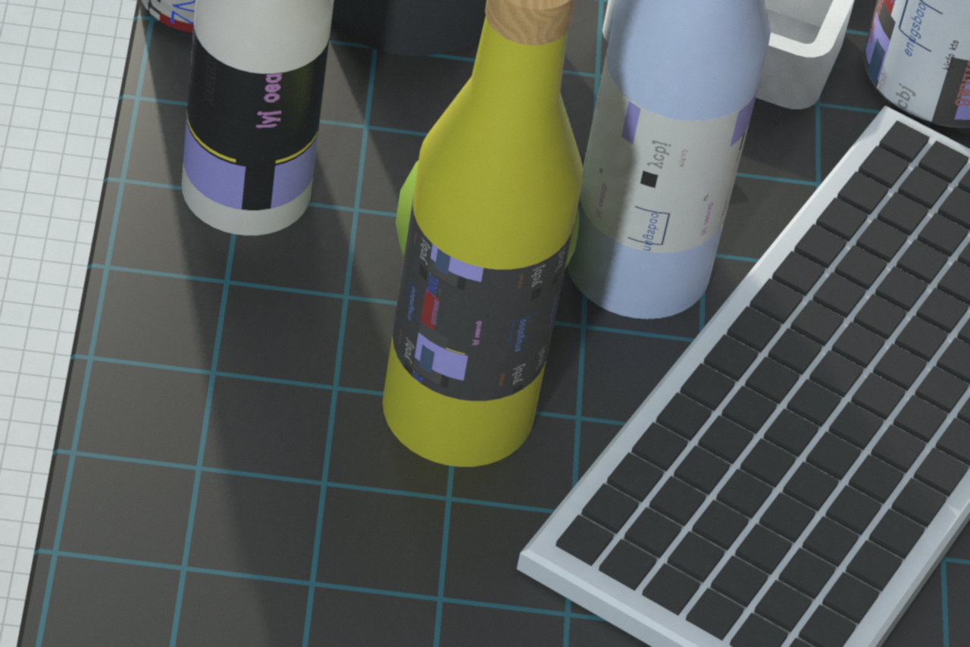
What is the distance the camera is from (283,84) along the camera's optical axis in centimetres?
133.1

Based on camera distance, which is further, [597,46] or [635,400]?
[597,46]

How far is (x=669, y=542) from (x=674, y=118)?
0.161 metres

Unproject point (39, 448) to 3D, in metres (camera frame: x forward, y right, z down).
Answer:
(2.378, -0.309, 0.087)

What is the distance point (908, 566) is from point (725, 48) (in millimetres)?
209

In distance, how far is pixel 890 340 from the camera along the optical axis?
1379 mm

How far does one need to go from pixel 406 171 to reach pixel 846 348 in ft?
0.658

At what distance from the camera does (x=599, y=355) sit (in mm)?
1374

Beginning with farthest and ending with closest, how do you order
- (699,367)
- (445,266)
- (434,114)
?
1. (434,114)
2. (699,367)
3. (445,266)

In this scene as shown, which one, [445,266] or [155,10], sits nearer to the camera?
[445,266]

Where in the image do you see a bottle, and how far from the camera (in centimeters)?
(486,246), 123.3 centimeters

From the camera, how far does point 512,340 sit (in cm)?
127.5

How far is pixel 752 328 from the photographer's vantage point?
4.496 ft

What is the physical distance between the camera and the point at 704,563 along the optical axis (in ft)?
4.230

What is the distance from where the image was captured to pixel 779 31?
1507mm

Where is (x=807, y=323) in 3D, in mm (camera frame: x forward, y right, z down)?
(1376, 129, 0)

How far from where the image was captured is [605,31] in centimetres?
149.2

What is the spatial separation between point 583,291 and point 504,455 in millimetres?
95
